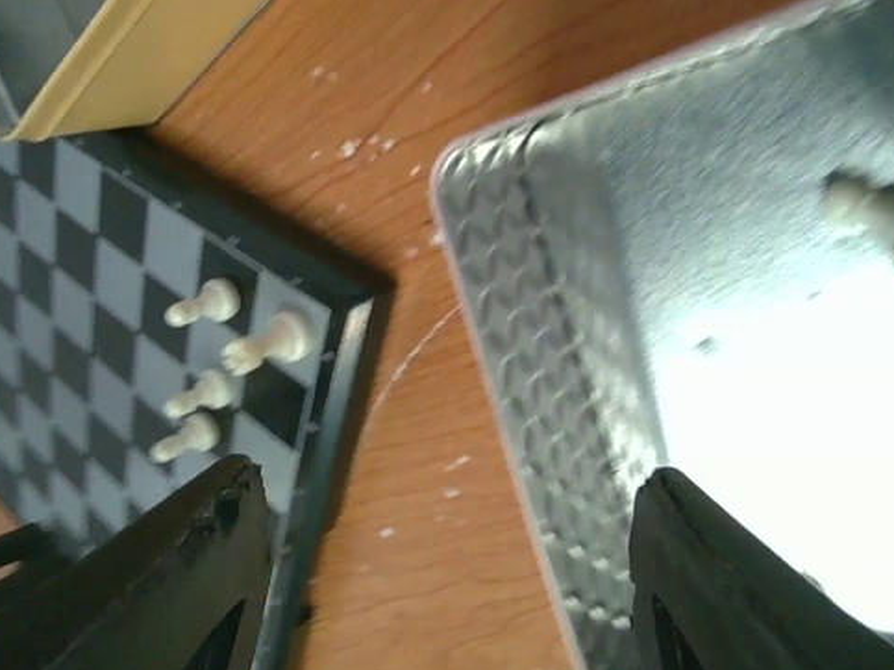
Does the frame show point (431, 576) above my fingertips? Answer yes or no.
No
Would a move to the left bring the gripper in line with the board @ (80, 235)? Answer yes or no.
Yes
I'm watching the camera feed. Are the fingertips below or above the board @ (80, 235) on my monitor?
Below
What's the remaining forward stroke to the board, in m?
Approx. 0.211 meters
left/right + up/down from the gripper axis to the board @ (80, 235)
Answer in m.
Left 0.165 meters, then down 0.070 meters
